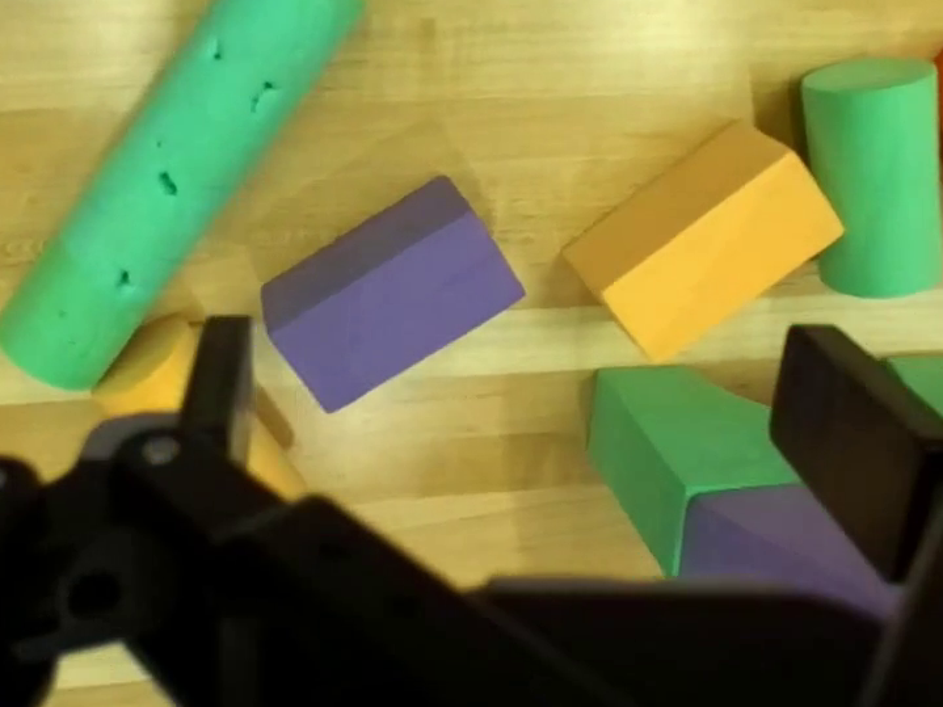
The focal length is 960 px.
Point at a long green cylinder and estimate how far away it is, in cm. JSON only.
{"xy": [185, 159], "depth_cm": 27.5}
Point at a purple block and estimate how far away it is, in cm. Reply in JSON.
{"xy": [394, 295], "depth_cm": 29.5}
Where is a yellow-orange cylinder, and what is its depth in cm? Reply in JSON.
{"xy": [155, 363], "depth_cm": 30.3}
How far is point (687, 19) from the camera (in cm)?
31.5
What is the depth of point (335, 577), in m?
0.086
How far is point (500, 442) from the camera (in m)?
0.367
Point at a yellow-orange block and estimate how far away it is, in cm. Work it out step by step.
Position in the image: (708, 239)
Endpoints: (607, 309), (806, 166)
Apparent size = sqrt((806 - 607)^2 + (309 - 166)^2) = 245 px
Actual size ≈ 7.4 cm
Depth = focal length * actual size / apparent size = 960 * 7.4 / 245 = 29.0 cm
